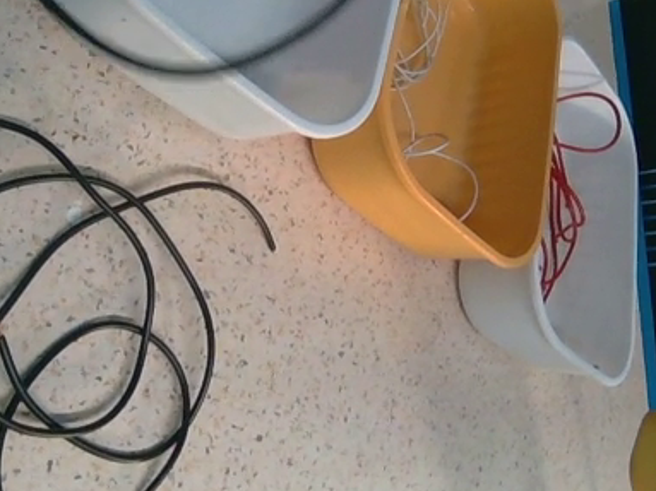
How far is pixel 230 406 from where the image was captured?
0.310m

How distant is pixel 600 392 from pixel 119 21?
55.2 cm

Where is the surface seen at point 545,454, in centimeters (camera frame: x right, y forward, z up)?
(16.7, 53.4, -16.0)

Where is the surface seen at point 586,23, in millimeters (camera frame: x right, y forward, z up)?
(280, 721, 242)

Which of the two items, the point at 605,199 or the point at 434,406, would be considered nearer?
the point at 434,406

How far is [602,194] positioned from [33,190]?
0.476 meters

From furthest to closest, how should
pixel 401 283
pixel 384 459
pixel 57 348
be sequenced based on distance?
pixel 401 283
pixel 384 459
pixel 57 348

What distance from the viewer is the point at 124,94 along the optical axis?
0.926 feet

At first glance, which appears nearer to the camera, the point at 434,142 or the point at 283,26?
the point at 283,26

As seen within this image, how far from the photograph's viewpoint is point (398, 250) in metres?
0.420

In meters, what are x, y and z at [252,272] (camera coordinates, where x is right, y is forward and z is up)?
(-0.037, 0.328, -0.013)

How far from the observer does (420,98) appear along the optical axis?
44.9 centimetres

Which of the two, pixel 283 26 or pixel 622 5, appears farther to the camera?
pixel 622 5

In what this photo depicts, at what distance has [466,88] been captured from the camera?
19.33 inches

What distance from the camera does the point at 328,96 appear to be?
1.039 ft

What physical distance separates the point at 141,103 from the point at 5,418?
0.141m

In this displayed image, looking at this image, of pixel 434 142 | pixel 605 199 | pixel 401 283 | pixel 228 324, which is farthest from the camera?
pixel 605 199

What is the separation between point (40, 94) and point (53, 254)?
0.063 meters

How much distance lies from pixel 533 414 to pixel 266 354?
282 mm

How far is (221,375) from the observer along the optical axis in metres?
0.308

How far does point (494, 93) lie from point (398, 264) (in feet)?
0.522

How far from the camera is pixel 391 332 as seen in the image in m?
0.405

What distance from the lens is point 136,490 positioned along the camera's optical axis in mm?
271
